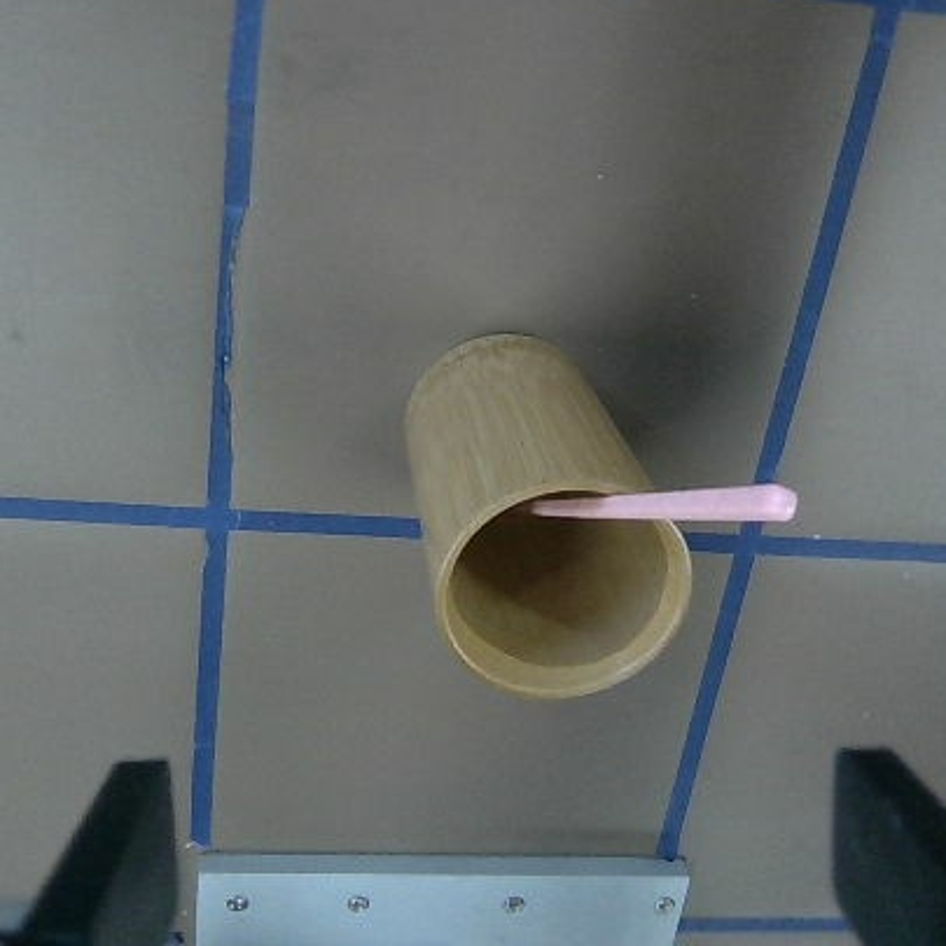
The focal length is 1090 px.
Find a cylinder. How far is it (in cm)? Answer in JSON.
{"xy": [554, 606], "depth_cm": 37.9}
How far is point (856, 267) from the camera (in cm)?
43.0
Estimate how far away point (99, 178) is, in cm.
39.2
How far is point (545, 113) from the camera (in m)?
0.395
